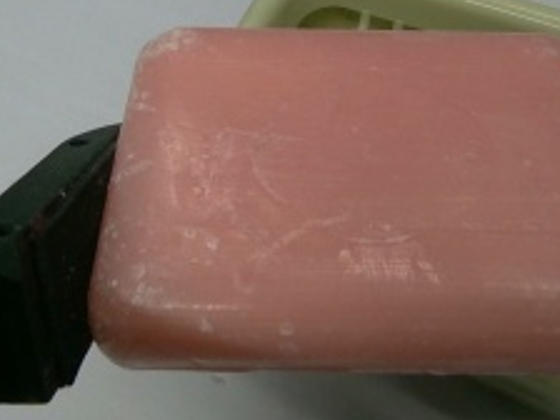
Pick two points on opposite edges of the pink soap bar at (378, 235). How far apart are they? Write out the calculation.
True span: about 4.8 cm
Edges: (376, 369), (382, 34)
Span in the image = sqrt((382 - 376)^2 + (369 - 34)^2) = 335 px
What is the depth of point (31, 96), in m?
0.18
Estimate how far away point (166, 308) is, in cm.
6.3
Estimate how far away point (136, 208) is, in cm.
7.0
